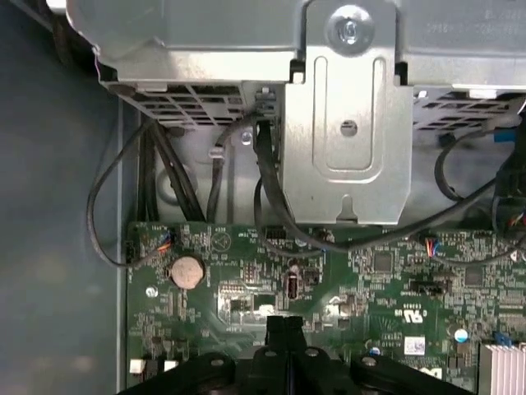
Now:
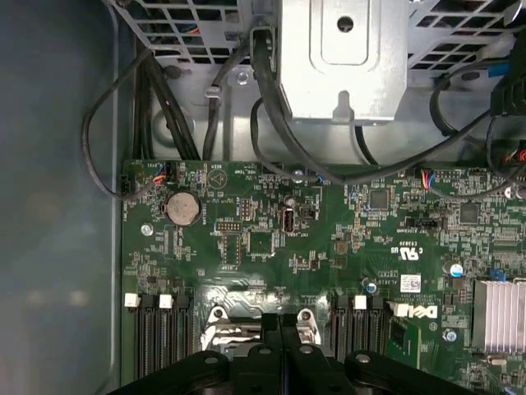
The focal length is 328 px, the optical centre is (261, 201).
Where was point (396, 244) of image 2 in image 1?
[400, 307]
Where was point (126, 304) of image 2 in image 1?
[131, 370]
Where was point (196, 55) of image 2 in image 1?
[199, 121]
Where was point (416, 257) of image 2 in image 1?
[420, 320]
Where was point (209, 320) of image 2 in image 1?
hidden
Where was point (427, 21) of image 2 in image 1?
[432, 105]
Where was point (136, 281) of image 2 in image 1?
[141, 342]
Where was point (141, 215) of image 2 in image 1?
[146, 277]
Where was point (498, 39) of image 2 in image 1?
[503, 116]
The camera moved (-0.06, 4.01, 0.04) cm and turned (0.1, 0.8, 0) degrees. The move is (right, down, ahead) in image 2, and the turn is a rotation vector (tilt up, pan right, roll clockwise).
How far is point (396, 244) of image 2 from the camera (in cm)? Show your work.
In image 1: (400, 307)
Lens distortion: small
Without the rotation = (400, 307) rotated by (-0.1, -0.8, 0) degrees = (395, 307)
Shift in y = 307 − 244 = 63 px
Pixels from centre = 307 − 201 = 106 px
Depth = (focal length × move down − pixels from centre × move ahead) / shift = (328 × 4.01 − 106 × 0.04) / 63 = (1315.28 − 4.24) / 63 = 1311.04 / 63 = 20.8 cm
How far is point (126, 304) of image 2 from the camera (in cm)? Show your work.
In image 1: (131, 370)
Lens distortion: small
Without the rotation = (131, 370) rotated by (-0.1, -0.8, 0) degrees = (126, 372)
Shift in y = 372 − 304 = 68 px
Pixels from centre = 372 − 201 = 171 px
Depth = (focal length × move down − pixels from centre × move ahead) / shift = (328 × 4.01 − 171 × 0.04) / 68 = (1315.28 − 6.84) / 68 = 1308.44 / 68 = 19.2 cm
